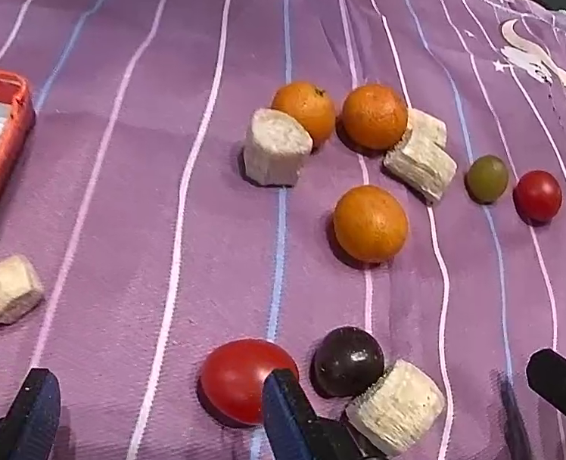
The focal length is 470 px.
The cork chunk at x=396, y=407 has a depth from the camera of 15.1 centimetres.
Along the camera's viewing axis, the spot at pixel x=13, y=209 is 17.5 centimetres out.
From the viewpoint of this photo, the spot at pixel x=276, y=262 is 19.9 centimetres away.
